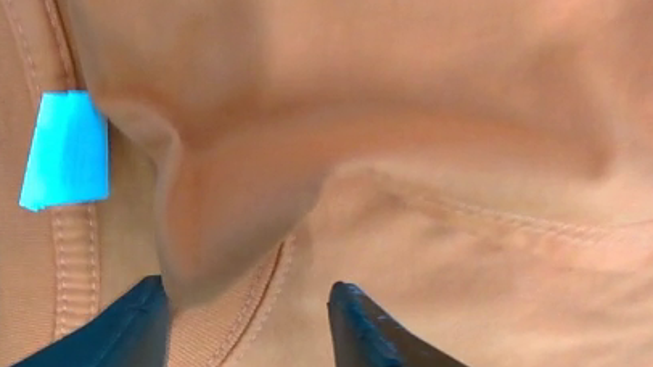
the pale blue tag seen at (63,148) longest visible dimension: 2.6 cm
distance from camera to the pale blue tag seen at (63,148): 14.2 cm
width of the pale blue tag seen at (63,148): 1.8 cm
